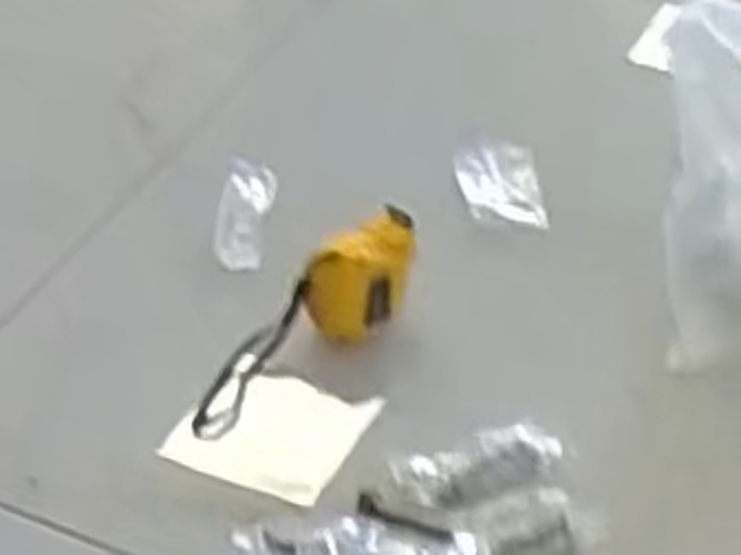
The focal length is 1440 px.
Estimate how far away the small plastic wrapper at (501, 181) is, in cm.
98.7
